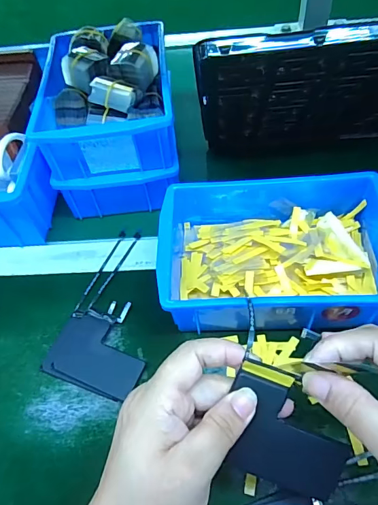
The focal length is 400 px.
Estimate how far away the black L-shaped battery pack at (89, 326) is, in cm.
38.2
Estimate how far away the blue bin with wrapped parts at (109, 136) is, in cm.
42.3
